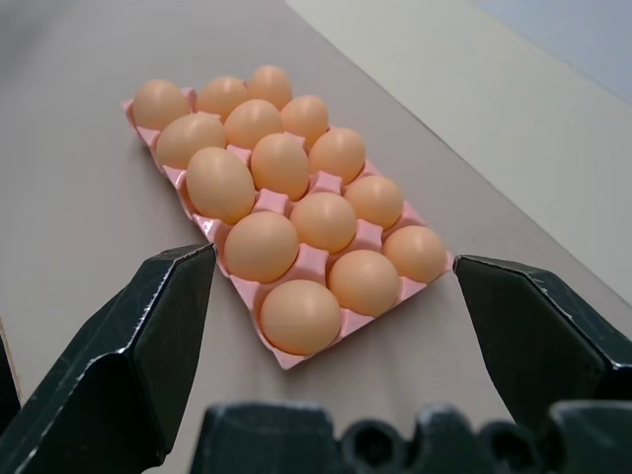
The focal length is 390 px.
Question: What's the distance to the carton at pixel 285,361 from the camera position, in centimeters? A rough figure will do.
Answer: 19 cm.

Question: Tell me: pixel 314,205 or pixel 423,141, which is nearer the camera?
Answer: Pixel 314,205.

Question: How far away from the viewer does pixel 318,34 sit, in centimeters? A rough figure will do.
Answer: 50 cm.

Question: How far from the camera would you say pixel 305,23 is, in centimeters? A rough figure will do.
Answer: 52 cm.

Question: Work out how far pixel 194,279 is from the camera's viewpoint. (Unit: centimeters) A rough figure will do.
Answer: 8 cm.

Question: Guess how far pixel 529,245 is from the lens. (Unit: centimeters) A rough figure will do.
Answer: 31 cm.

